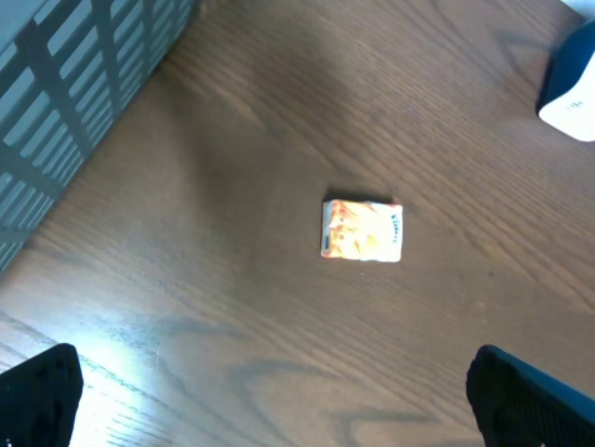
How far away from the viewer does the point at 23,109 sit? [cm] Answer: 16.4
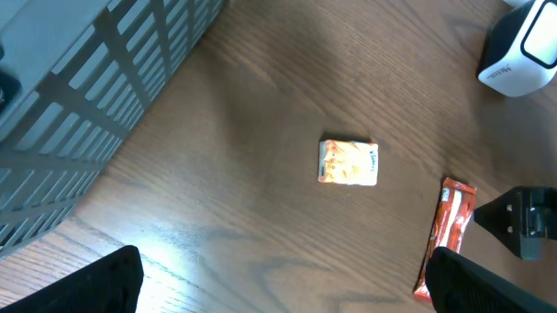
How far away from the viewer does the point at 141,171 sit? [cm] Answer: 33.9
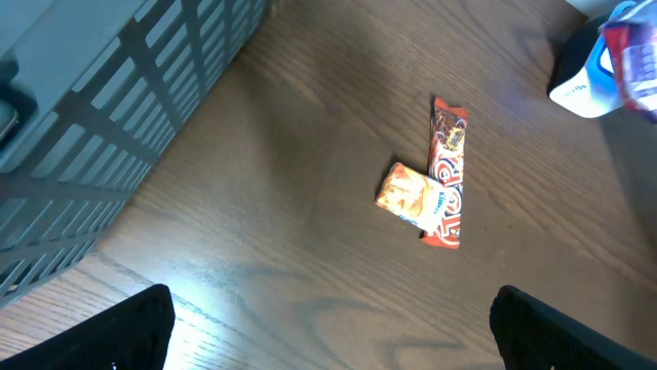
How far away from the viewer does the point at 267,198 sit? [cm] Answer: 36.2
